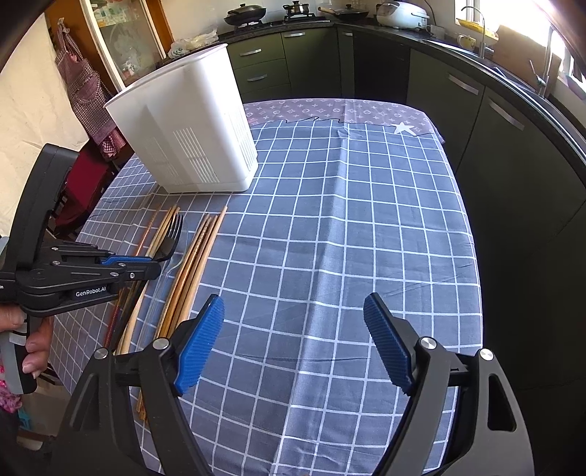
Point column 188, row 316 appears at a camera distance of 7.2 in.
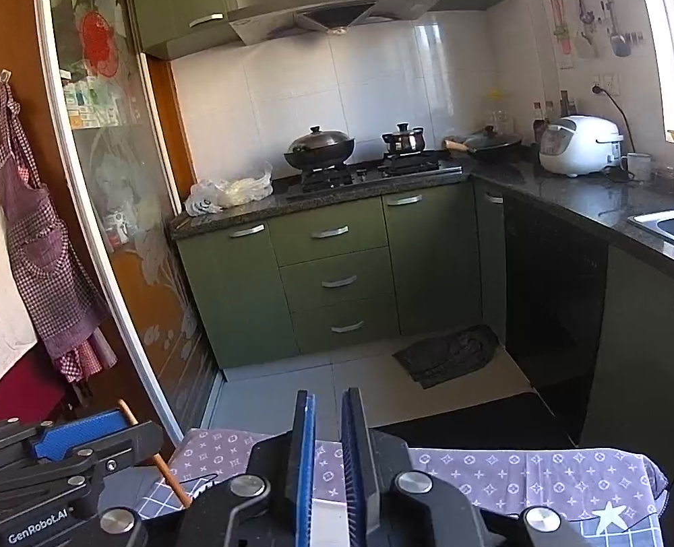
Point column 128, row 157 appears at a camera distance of 54.7 in.
